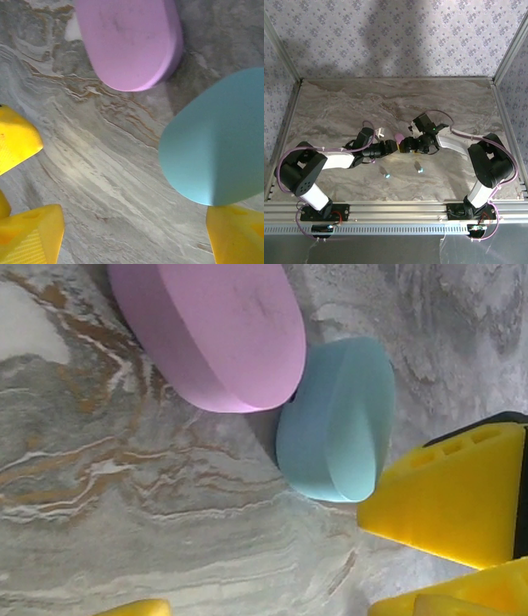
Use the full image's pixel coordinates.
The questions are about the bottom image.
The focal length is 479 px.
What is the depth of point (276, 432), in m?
0.17
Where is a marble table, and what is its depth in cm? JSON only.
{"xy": [32, 491], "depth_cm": 10.2}
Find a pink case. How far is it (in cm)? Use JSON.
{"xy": [207, 293], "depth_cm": 10.7}
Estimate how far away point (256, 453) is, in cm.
15.7
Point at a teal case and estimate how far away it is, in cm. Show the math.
Pixel: (337, 422)
Endpoints: (319, 499), (353, 337)
Size in pixels = √((353 - 319)² + (499 - 337)²) = 166 px
Physical size ≈ 5.6 cm
Distance = focal length × physical size / size in pixels = 479 × 5.6 / 166 = 16.2 cm
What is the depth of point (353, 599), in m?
0.20
